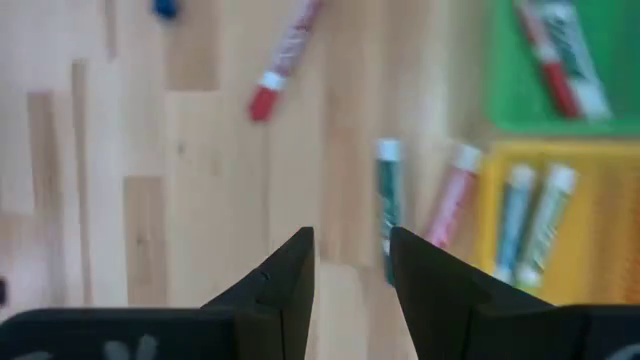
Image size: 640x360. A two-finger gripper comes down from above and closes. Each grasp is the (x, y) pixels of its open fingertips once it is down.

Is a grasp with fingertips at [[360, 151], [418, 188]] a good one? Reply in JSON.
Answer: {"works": false, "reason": "slips"}

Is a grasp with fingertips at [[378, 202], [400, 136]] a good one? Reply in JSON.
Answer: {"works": false, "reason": "slips"}

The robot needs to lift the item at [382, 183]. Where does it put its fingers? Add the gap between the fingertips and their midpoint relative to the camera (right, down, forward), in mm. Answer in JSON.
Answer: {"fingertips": [[361, 172], [418, 175]], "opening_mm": 46, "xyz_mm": [55, -6, 260]}

